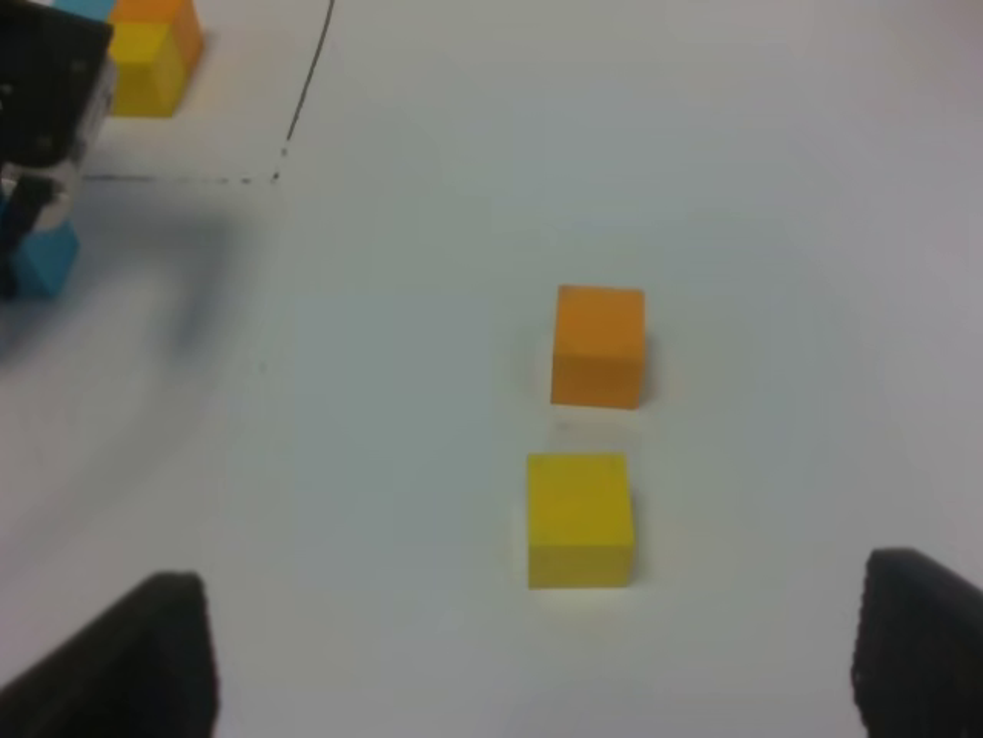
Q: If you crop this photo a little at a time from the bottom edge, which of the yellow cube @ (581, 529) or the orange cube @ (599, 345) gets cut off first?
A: the yellow cube
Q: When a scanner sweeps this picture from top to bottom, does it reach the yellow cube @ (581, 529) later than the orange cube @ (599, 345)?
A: yes
